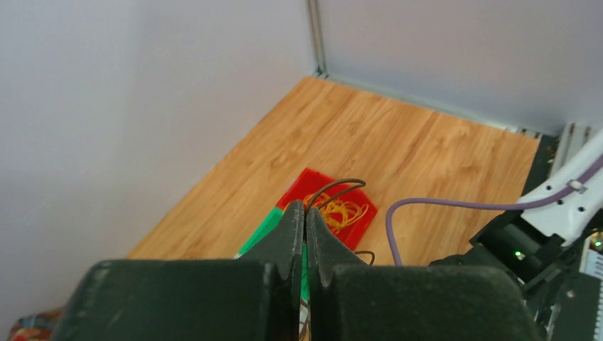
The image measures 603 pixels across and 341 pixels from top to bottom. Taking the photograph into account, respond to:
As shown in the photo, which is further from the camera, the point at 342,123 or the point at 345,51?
the point at 345,51

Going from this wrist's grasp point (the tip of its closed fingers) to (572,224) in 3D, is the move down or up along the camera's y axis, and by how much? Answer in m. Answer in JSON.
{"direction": "down", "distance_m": 0.035}

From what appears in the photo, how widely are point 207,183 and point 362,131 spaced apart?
1.454ft

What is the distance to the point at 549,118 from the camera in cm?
77.2

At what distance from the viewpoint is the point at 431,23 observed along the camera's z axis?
30.34 inches

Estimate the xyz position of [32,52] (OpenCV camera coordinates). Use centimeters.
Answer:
(-41.9, -18.4, 46.3)

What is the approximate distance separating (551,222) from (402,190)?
388 millimetres

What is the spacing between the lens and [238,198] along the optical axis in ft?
2.552

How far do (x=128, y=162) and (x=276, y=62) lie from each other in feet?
1.635

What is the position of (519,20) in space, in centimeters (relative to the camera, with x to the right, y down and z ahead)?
(46.2, -33.3, 65.9)

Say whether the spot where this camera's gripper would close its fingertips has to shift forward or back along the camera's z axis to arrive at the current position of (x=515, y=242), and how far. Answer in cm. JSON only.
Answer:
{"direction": "forward", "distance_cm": 20.3}

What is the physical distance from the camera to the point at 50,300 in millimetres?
620

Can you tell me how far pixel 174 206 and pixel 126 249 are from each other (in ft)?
0.483

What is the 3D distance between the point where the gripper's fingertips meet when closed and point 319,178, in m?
0.537

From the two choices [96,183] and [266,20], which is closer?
[96,183]

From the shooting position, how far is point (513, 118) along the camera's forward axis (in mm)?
827

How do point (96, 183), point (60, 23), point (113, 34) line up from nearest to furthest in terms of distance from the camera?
point (60, 23) < point (113, 34) < point (96, 183)

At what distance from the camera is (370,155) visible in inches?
31.19

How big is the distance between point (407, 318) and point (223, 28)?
0.805 metres

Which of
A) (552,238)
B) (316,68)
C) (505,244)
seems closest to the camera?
(552,238)

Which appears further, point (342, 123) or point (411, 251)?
point (342, 123)

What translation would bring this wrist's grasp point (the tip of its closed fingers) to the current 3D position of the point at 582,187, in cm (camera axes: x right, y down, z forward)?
(28.3, -0.5, 16.1)

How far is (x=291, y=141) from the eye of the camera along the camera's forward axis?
0.874m

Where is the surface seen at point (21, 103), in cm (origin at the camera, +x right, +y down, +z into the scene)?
(-44.5, -11.0, 47.4)

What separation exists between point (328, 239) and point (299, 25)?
96.3 centimetres

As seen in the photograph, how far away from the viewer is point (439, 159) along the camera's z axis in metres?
0.751

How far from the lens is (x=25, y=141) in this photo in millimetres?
495
